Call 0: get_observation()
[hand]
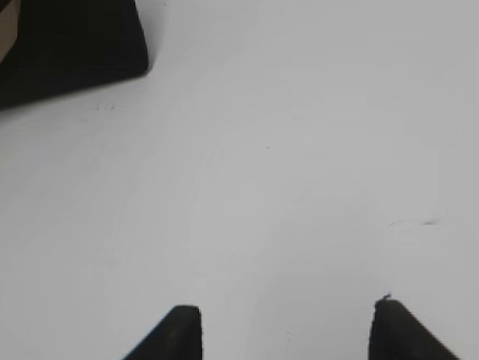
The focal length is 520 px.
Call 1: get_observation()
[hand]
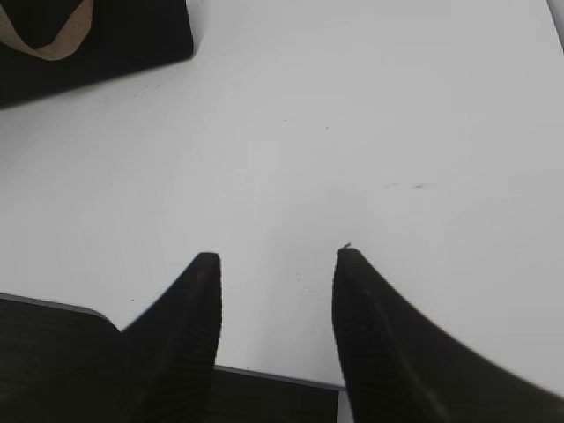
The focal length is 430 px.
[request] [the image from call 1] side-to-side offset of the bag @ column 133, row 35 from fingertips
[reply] Left: 5.4 inches
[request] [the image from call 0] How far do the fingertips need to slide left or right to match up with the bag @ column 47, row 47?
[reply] Left: 7.1 inches
